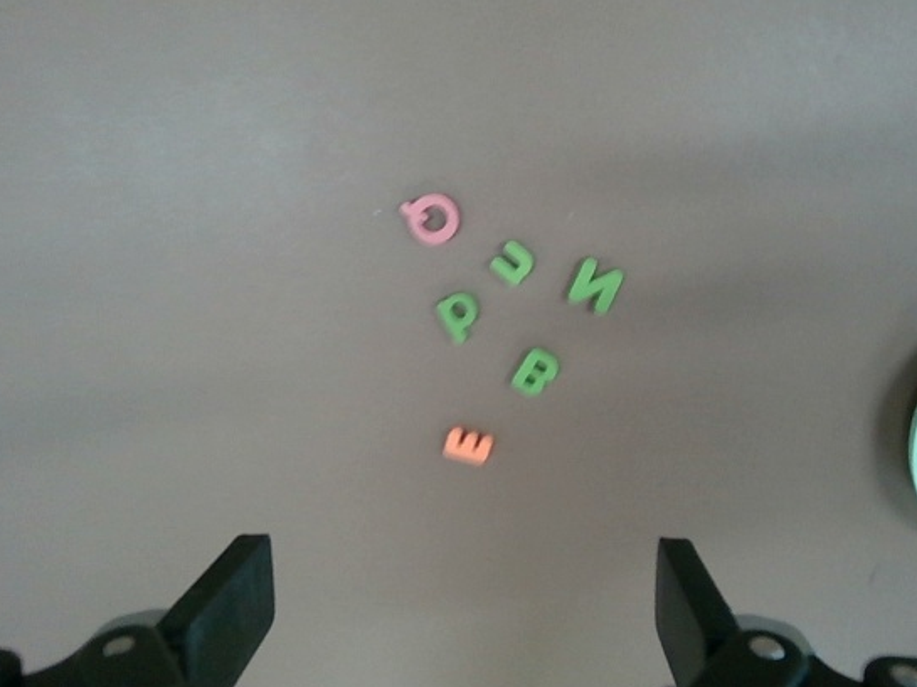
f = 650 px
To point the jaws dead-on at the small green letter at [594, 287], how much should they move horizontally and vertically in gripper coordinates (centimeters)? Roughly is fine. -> The gripper should go 7 cm to the right and 6 cm up.
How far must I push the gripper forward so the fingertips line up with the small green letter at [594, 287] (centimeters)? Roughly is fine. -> 30 cm ahead.
